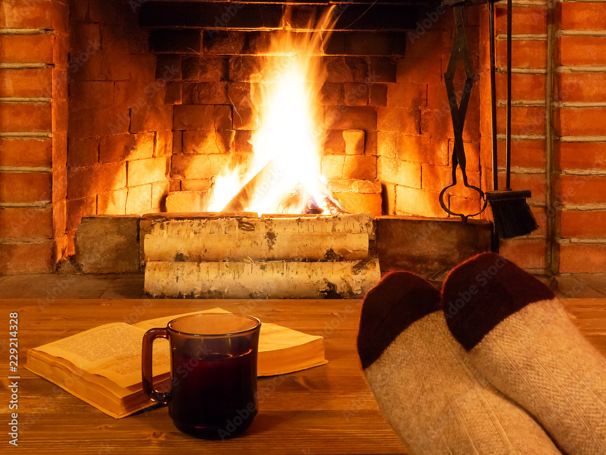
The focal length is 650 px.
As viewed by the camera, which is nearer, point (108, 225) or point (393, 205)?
point (108, 225)

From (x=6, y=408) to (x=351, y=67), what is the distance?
212 cm

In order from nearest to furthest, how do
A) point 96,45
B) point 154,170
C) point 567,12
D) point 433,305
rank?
point 433,305 < point 567,12 < point 96,45 < point 154,170

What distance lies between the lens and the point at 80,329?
32.6 inches

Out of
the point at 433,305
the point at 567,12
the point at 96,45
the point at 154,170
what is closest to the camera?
the point at 433,305

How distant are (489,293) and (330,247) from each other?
97cm

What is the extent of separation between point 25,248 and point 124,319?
3.70ft

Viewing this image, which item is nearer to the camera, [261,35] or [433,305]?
[433,305]

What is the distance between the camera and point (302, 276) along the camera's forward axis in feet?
5.08

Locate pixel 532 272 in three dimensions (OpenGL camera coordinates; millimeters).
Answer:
(660, -130, -1860)

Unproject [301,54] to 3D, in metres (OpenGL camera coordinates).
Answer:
(-0.01, 0.65, -2.44)

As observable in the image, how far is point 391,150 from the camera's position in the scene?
2.54 m

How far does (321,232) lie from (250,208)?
2.80 ft

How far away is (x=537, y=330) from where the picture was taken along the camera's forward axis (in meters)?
0.60

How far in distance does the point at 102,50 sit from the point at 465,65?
128 cm

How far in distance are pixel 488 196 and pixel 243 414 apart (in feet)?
3.34

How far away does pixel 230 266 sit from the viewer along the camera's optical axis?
1.56 meters

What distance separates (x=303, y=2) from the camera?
2123 mm

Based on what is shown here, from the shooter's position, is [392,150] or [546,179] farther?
[392,150]

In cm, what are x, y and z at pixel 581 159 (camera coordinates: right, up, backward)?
(77, 19, -179)

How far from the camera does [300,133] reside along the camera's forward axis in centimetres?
253

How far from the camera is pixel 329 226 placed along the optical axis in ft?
5.22

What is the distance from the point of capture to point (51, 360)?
2.19 ft
